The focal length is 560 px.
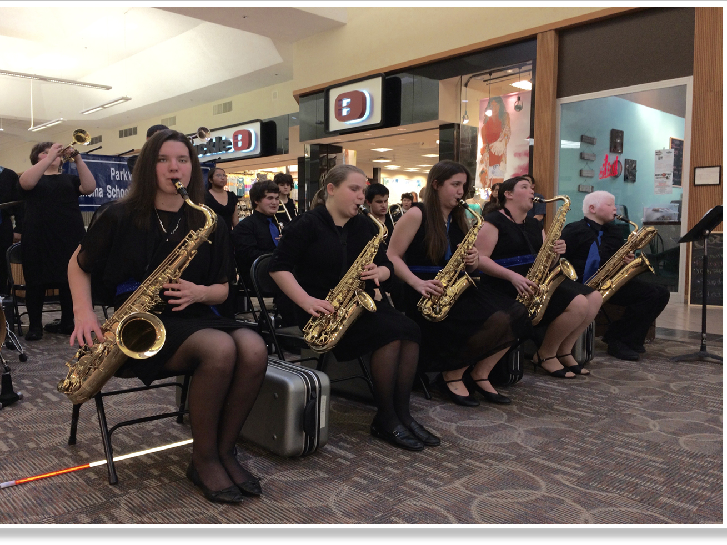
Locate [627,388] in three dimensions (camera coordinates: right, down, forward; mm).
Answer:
(1656, 729, 3546)

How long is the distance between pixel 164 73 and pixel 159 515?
1532 cm

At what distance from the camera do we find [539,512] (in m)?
1.95

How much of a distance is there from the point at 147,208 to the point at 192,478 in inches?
40.8

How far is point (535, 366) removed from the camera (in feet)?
13.4

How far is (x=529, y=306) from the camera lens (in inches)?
143

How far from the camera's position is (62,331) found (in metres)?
5.06

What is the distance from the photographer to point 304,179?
11.8m

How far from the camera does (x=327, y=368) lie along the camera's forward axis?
3399mm

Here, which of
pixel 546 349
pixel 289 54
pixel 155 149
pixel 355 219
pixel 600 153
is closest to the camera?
pixel 155 149

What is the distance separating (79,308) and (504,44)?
701 cm

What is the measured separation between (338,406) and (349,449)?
0.66m

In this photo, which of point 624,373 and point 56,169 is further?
point 56,169

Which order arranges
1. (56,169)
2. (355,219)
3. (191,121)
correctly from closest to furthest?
1. (355,219)
2. (56,169)
3. (191,121)

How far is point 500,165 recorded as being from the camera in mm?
8435

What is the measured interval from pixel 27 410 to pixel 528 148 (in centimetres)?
682

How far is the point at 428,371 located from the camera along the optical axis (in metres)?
3.27

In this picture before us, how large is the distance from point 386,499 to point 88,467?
1200 millimetres

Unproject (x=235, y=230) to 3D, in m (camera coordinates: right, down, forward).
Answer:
(-1.09, -0.36, 4.80)

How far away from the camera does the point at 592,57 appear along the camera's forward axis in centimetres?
689

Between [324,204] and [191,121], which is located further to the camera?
[191,121]

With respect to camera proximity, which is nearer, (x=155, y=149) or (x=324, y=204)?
(x=155, y=149)

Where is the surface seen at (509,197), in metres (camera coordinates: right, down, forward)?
(0.94, -0.48, 3.66)
